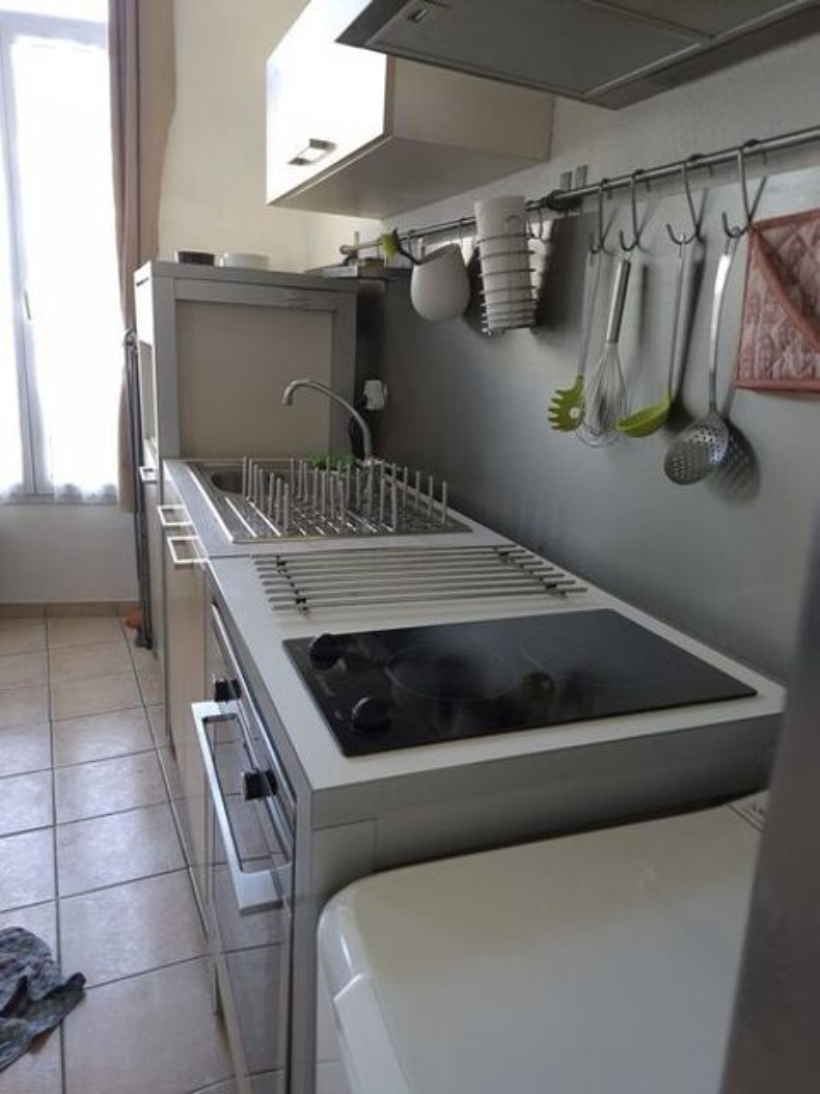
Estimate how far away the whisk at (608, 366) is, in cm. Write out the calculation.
Edge pixels: (631, 261), (595, 446)
Physical span across the line of sight: about 28.9 cm
Apparent span = sqrt((631 - 595)^2 + (446 - 261)^2) = 188 px
Focal length: about 730 px
Distance = focal length * physical span / apparent span = 730 * 28.9 / 188 = 112.2 cm
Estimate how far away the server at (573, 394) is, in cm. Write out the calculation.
Edge pixels: (591, 250), (569, 433)
Physical span across the line of sight: about 29.6 cm
Apparent span = sqrt((591 - 569)^2 + (433 - 250)^2) = 184 px
Distance = focal length * physical span / apparent span = 730 * 29.6 / 184 = 117.4 cm
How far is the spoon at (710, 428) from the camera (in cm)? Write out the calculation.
Edge pixels: (733, 242), (669, 481)
Physical span across the line of sight: about 31.7 cm
Apparent span = sqrt((733 - 669)^2 + (481 - 242)^2) = 247 px
Distance = focal length * physical span / apparent span = 730 * 31.7 / 247 = 93.7 cm
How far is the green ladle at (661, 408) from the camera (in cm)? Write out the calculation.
Edge pixels: (689, 244), (625, 436)
Physical span across the line of sight: about 28.9 cm
Apparent span = sqrt((689 - 625)^2 + (436 - 244)^2) = 202 px
Distance = focal length * physical span / apparent span = 730 * 28.9 / 202 = 104.4 cm
